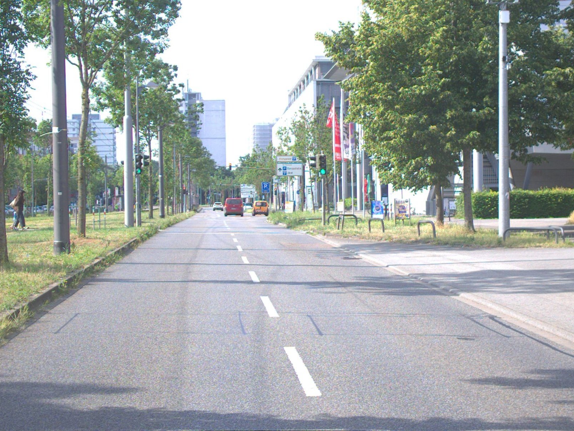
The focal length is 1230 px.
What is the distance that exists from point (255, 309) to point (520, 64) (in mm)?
22250

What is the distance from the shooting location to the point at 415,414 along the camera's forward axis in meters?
8.68

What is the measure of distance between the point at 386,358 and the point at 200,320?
371 cm

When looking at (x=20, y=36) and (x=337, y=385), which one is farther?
(x=20, y=36)

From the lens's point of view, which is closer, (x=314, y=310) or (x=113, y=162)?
(x=314, y=310)

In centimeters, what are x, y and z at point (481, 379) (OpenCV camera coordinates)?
(164, 137, 1038)

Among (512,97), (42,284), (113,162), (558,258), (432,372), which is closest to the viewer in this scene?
(432,372)

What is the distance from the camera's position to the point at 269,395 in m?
9.27

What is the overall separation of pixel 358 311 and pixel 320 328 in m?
2.06

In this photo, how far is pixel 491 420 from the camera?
27.7 feet

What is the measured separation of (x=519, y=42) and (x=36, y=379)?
32.1 meters

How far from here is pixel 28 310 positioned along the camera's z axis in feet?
46.9

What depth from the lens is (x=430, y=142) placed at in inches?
1541

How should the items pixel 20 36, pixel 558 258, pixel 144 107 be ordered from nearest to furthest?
pixel 20 36 → pixel 558 258 → pixel 144 107

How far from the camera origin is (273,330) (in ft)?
44.7

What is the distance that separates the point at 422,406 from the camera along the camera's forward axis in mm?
8860

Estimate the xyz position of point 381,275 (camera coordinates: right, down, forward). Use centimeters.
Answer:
(181, 114, 2363)

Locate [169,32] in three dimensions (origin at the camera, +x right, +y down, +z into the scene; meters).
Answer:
(-3.19, -4.90, 33.23)

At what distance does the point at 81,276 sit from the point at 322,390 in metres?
10.8

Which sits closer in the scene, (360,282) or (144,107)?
(360,282)

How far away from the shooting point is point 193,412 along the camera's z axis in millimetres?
8641

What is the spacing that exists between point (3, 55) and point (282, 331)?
9502mm

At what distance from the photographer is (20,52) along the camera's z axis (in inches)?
830
